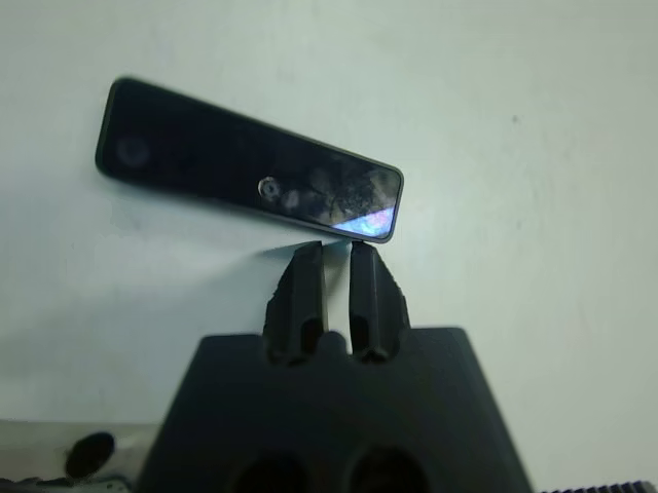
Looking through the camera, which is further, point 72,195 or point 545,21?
point 545,21

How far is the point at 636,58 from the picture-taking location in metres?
0.166

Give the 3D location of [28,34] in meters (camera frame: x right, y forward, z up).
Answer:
(-0.089, 0.081, 0.066)

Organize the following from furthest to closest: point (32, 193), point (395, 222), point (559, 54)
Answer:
point (559, 54) > point (395, 222) > point (32, 193)

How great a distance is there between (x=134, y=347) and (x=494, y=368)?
0.151 meters

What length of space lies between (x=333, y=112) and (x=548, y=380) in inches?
6.70

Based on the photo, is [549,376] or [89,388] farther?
[549,376]

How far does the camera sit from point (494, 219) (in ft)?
0.463

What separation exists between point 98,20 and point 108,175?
0.155 ft

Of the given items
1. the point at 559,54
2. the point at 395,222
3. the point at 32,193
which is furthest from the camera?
the point at 559,54

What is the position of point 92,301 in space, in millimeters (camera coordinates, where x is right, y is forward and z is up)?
(-76, 93, -12)

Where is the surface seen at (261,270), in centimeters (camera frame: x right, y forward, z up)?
(-2.8, 11.0, -0.3)

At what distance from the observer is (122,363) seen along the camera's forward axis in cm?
9.7

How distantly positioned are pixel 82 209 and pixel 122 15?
0.195 feet

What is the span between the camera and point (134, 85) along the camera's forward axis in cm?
8.5

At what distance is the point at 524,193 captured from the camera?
14.6 centimetres

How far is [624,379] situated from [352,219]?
0.207m

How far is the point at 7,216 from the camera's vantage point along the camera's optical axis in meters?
0.084

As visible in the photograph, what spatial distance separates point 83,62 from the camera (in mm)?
87

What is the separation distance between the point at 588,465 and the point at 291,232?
0.743 ft

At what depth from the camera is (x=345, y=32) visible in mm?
111

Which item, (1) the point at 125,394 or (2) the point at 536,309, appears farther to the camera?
(2) the point at 536,309

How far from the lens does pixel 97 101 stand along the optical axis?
89 millimetres
